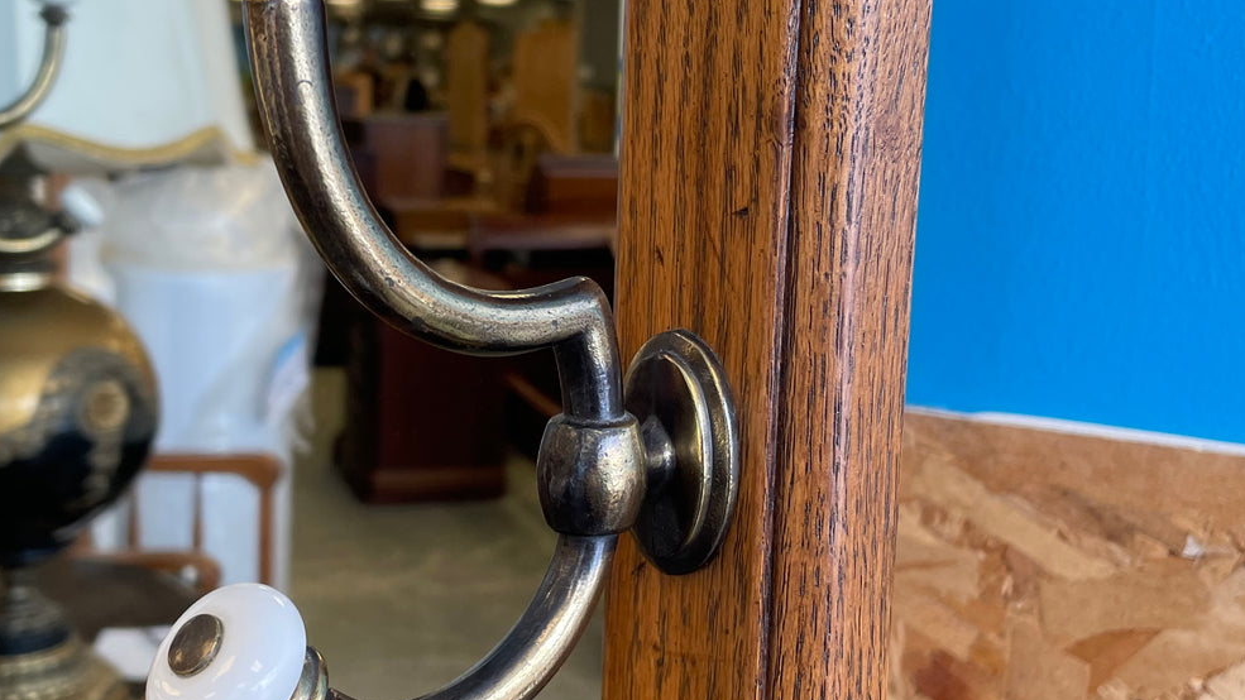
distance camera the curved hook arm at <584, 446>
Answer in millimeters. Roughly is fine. 344 millimeters
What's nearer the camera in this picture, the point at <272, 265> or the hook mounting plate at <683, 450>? the hook mounting plate at <683, 450>
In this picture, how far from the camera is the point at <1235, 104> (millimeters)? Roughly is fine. 388 millimeters
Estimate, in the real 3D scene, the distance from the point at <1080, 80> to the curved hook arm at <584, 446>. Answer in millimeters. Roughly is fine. 141 millimeters
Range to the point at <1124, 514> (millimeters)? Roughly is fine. 405 millimeters
